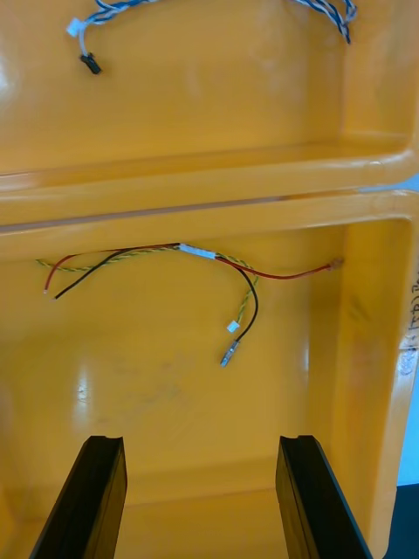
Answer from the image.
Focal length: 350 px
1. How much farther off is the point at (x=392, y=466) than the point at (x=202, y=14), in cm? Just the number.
5.2
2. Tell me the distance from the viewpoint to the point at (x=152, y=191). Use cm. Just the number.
15.8
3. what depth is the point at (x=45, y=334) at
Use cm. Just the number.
25.2
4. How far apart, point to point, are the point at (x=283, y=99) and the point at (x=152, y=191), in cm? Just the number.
10.9
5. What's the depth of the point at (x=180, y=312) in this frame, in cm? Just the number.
25.3
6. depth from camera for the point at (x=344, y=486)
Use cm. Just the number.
29.7
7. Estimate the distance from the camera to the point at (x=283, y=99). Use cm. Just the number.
20.5
